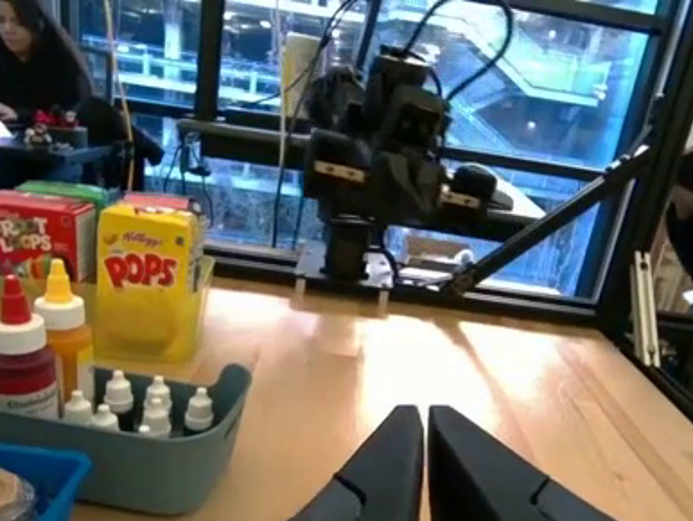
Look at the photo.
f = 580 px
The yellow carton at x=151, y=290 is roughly 0.08 m across.
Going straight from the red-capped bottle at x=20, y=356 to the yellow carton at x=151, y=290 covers 0.18 m.
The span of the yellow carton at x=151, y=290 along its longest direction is 0.13 m.
